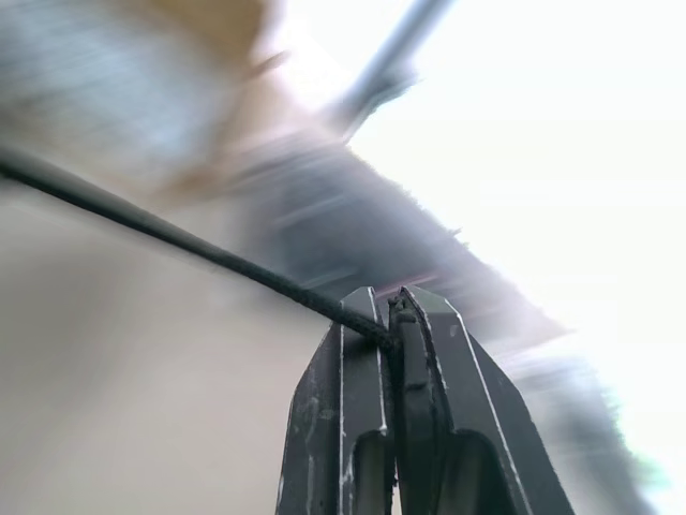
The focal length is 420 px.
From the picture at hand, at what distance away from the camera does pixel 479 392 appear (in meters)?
0.063

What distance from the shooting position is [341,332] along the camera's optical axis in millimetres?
75

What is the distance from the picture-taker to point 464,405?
60 millimetres

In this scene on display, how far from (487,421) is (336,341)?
0.089 feet

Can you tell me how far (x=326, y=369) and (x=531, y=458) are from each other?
0.032 metres

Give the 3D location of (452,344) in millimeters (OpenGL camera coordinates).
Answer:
(19, -14, -70)

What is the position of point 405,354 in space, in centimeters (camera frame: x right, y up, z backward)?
(1.1, -1.6, -6.9)

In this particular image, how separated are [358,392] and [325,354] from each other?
0.010 meters

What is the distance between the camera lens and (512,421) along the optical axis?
0.061m

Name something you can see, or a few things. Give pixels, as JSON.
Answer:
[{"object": "thin black cord", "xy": [193, 244]}]

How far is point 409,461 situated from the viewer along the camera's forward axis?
63 mm

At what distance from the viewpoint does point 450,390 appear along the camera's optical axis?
2.43 inches

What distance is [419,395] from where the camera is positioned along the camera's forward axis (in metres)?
0.065

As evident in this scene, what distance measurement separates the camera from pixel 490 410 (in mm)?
60
